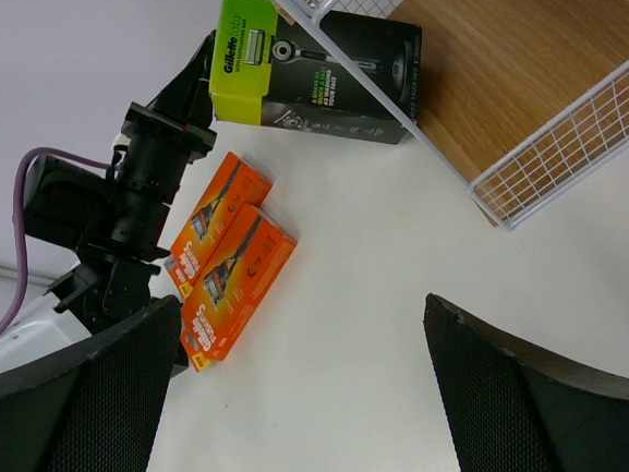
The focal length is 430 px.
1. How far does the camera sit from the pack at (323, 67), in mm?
363
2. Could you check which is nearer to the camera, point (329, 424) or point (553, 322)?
point (553, 322)
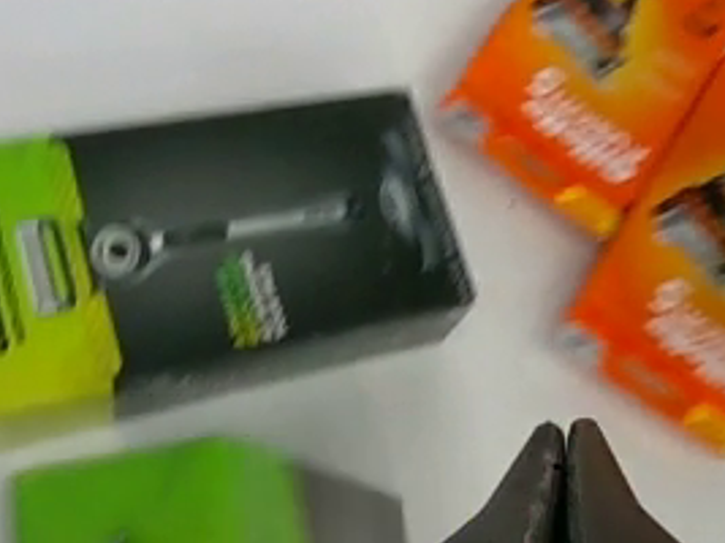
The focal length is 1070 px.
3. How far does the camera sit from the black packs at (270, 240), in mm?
410
